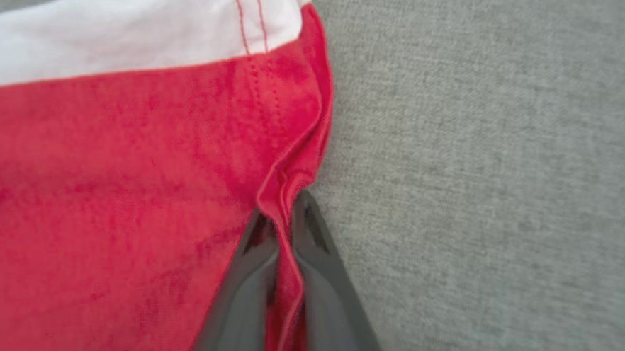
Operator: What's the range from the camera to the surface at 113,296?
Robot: about 8 centimeters
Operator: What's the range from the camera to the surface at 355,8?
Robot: about 11 centimeters
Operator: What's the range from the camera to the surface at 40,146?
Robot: about 9 centimeters
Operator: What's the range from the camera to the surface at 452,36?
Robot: about 11 centimeters
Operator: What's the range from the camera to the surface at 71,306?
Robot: about 8 centimeters
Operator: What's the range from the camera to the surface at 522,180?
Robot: about 10 centimeters
